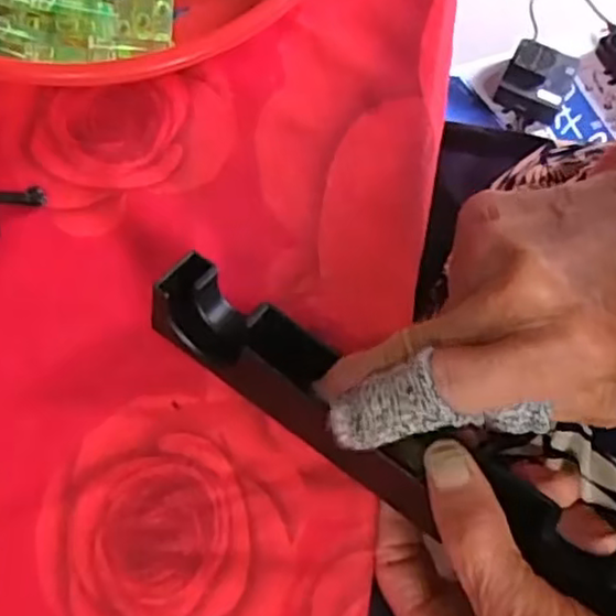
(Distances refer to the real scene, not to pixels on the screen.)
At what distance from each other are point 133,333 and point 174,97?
0.388 ft

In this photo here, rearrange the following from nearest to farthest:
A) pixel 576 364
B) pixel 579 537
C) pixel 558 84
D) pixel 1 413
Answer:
pixel 576 364, pixel 579 537, pixel 1 413, pixel 558 84

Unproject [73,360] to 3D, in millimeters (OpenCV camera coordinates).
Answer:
(-95, 20, 308)

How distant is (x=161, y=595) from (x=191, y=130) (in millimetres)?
196

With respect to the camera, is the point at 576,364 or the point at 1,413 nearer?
the point at 576,364

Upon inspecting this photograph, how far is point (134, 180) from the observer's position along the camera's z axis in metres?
0.34

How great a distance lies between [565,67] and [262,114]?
0.59 metres

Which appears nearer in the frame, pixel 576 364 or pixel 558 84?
pixel 576 364

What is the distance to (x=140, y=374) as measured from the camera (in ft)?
1.00

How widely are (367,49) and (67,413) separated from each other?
0.720 ft

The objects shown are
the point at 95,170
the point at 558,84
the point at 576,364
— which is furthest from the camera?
the point at 558,84

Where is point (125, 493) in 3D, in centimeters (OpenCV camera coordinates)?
(-6.8, 6.8, 29.0)

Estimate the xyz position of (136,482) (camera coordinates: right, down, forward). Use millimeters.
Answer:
(-65, 64, 291)

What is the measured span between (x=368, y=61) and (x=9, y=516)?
254 millimetres

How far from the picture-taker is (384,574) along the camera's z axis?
0.28 meters

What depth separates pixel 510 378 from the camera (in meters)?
0.22

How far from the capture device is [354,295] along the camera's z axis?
0.32m

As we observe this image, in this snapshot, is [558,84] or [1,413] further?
[558,84]

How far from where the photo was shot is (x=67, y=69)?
12.68 inches

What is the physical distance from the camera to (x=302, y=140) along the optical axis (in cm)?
34.4

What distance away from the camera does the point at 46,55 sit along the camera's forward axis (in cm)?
33.6

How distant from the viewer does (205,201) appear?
1.089 feet

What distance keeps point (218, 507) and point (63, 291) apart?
0.11 m
